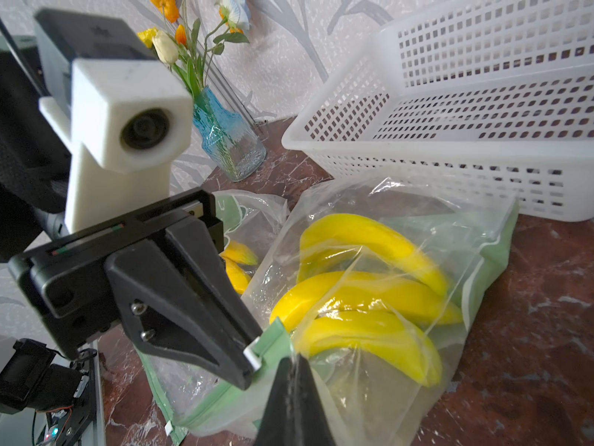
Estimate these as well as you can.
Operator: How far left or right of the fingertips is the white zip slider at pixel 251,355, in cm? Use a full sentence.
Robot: The side-to-side move that centers the gripper on the white zip slider at pixel 251,355 is 1.8 centimeters left.
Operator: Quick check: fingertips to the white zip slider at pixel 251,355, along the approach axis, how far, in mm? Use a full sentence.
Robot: The axial distance from the jaws to the white zip slider at pixel 251,355 is 12 millimeters.
